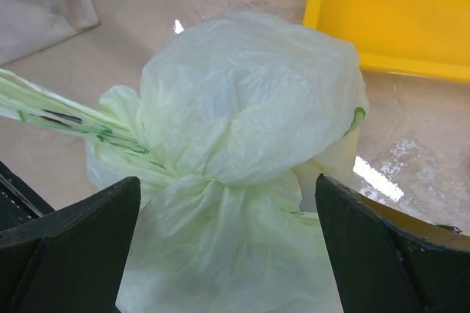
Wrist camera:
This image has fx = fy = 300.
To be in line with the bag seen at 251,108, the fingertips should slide 1.2 cm to the right.
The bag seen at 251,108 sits 14.4 cm from the camera.
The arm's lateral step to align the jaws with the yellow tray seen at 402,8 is 16.8 cm to the right.
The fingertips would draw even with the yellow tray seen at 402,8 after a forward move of 20.6 cm.
